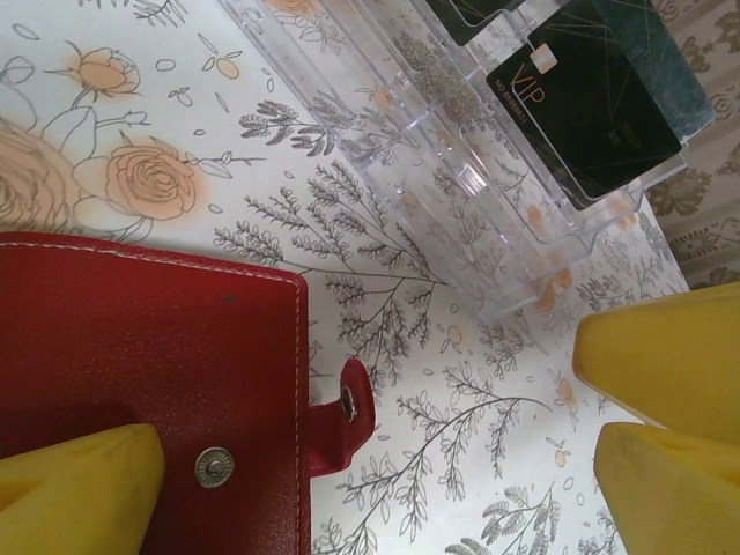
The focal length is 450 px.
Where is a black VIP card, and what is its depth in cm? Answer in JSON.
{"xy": [607, 132], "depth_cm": 21.3}
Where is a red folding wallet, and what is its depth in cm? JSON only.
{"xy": [121, 334], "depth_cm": 10.5}
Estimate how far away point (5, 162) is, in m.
0.12
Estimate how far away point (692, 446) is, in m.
0.08
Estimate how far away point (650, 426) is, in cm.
8.6
